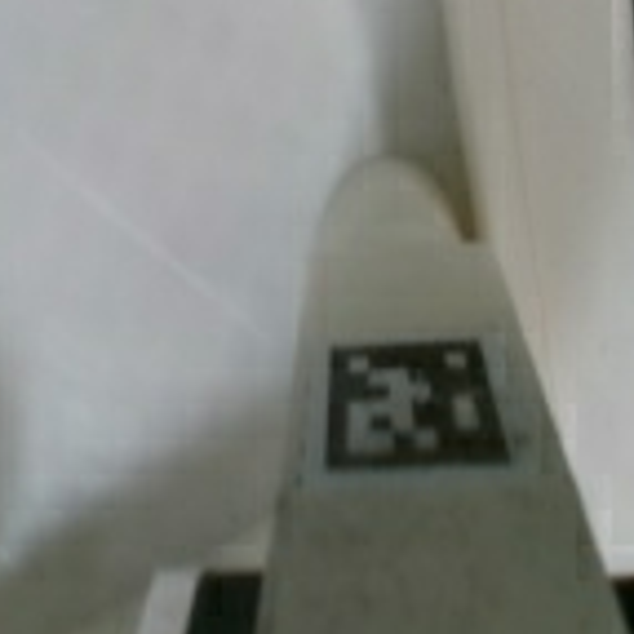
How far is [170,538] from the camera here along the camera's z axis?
15.8cm

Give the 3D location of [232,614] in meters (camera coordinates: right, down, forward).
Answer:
(-0.009, 0.019, 0.081)

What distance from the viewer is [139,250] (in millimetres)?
146

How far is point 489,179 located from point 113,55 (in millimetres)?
74

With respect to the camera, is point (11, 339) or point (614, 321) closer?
point (614, 321)

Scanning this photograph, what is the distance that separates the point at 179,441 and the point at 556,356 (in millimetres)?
79

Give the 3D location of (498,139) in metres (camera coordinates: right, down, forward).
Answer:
(0.030, -0.017, 0.114)

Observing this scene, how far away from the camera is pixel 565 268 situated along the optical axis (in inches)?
4.66

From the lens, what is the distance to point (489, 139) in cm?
11.4

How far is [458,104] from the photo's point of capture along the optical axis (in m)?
0.139

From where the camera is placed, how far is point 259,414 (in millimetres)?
152

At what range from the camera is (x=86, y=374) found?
0.151 metres

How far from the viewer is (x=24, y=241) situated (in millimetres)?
146

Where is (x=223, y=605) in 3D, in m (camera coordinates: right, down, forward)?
(-0.010, 0.018, 0.082)

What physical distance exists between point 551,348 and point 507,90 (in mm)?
28

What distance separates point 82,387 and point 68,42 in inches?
1.59

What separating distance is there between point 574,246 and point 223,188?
6.9 cm

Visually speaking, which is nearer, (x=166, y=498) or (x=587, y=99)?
(x=587, y=99)

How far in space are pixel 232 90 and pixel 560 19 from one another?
0.063 metres

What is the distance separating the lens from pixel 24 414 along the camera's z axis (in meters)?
0.153

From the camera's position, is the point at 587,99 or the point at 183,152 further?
the point at 183,152
